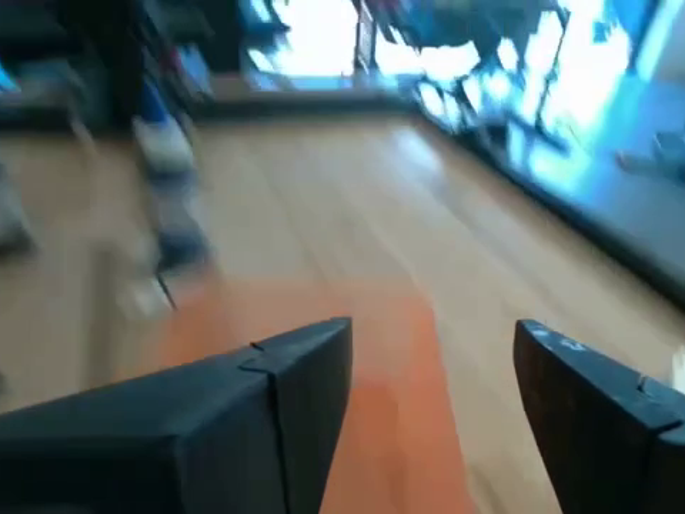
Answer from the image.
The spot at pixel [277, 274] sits 350 mm from the camera.
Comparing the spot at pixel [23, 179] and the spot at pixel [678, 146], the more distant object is the spot at pixel [678, 146].
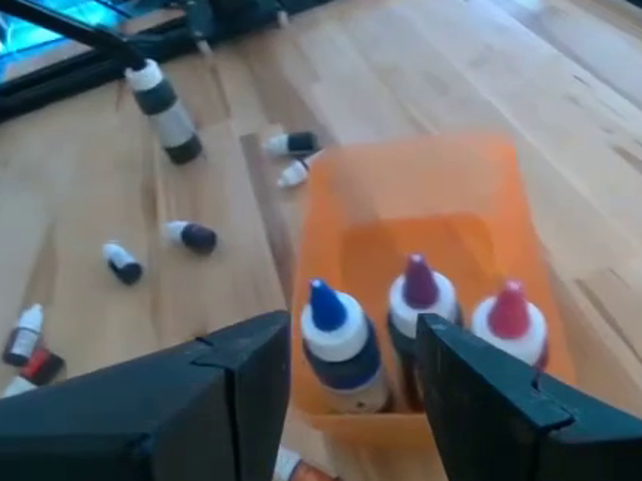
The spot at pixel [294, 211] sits 385 mm from the camera.
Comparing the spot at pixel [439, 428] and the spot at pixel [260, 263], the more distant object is the spot at pixel [260, 263].
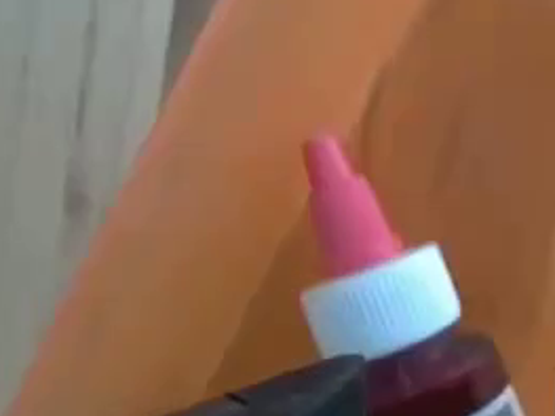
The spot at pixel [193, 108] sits 149 mm from the camera.
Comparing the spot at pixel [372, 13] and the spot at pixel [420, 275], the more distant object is the spot at pixel [372, 13].
